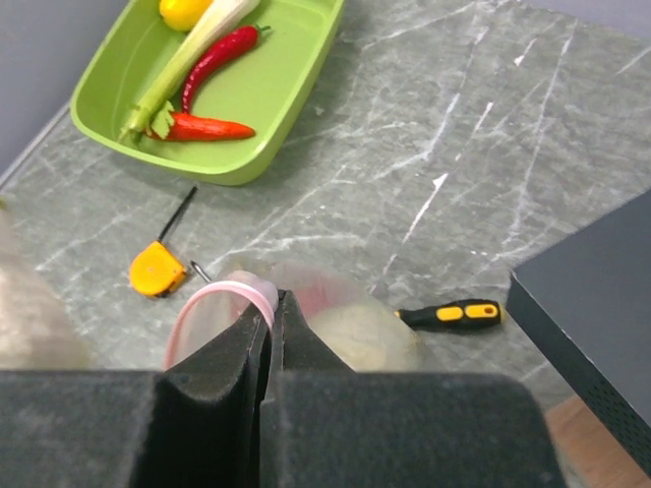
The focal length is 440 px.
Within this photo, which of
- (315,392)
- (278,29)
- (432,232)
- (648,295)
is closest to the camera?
(315,392)

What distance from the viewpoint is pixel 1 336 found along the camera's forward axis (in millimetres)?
108

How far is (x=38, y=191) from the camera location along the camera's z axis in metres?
0.577

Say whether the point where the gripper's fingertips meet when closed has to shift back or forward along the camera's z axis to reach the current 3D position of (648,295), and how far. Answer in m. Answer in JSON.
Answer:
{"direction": "forward", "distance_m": 0.041}

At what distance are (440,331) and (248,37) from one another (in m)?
0.452

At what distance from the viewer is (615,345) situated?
0.603 ft

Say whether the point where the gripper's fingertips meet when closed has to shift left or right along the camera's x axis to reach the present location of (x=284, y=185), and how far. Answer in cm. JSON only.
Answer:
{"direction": "left", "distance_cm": 3.4}

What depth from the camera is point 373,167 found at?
0.531 m

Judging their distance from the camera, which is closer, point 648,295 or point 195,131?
point 648,295

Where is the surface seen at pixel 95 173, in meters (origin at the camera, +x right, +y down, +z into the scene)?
(-0.313, -0.096, 0.575)

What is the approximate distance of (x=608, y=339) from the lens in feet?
0.609

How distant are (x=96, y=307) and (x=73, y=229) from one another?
0.117 m

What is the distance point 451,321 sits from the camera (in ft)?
1.435

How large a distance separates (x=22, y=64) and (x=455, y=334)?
26.11 inches

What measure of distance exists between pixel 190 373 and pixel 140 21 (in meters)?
0.646

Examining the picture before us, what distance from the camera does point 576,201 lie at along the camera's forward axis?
49.0 cm

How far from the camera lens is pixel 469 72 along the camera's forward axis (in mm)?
561

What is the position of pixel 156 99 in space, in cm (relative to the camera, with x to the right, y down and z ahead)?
(-21.6, -18.5, 54.6)

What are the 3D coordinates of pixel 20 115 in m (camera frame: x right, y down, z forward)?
(-0.449, -0.190, 0.612)

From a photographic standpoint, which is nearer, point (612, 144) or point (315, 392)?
point (315, 392)

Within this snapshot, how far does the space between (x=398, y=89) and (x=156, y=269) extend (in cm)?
37.1

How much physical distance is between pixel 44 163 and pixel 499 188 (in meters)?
0.600

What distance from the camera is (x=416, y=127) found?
1.781 feet

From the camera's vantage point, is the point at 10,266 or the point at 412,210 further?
the point at 412,210

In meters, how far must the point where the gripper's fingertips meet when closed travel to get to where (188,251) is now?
0.399

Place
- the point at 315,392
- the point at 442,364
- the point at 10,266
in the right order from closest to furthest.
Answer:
the point at 315,392, the point at 10,266, the point at 442,364

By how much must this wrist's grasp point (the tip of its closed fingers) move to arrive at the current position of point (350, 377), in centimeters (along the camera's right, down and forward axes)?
(1.9, -0.8, -11.6)
